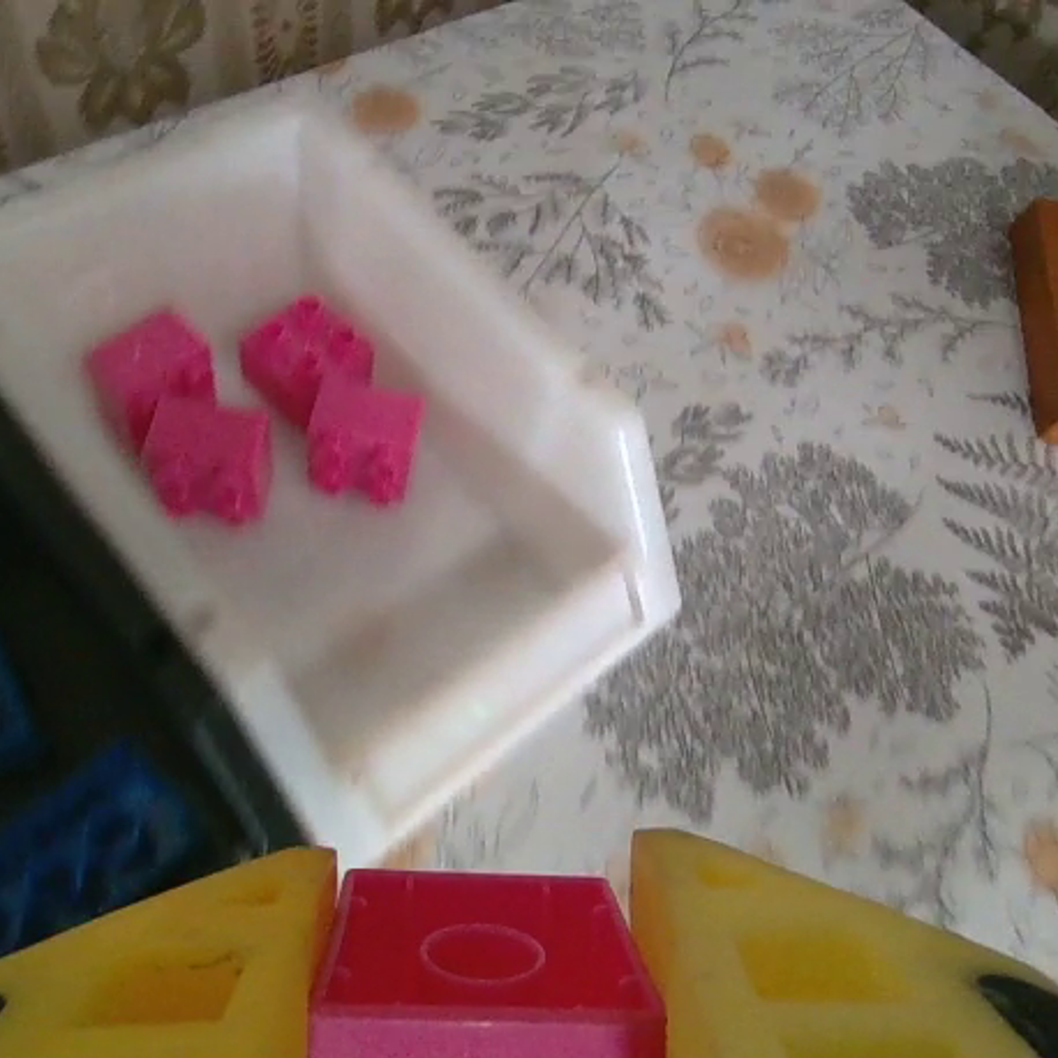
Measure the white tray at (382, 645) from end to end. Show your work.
Real size ≈ 18.3 cm
Edge pixels: (143, 156), (541, 720)
Size in the image = √((541 − 143)² + (720 − 156)²) = 690 px
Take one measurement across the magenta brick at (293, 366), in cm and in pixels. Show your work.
Real size ≈ 3.7 cm
Edge pixels: (259, 392), (350, 326)
Size in the image = √((350 − 259)² + (392 − 326)²) = 112 px
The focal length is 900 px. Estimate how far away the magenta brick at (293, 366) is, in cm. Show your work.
Distance = focal length × real size ÷ size in the image = 900 × 3.7 ÷ 112 = 29.7 cm
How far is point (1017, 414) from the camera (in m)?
0.353
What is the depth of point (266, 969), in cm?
6.6
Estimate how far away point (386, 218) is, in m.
0.249
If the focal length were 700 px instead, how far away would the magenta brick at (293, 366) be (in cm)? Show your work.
Distance = focal length × real size ÷ size in the image = 700 × 3.7 ÷ 112 = 23.1 cm
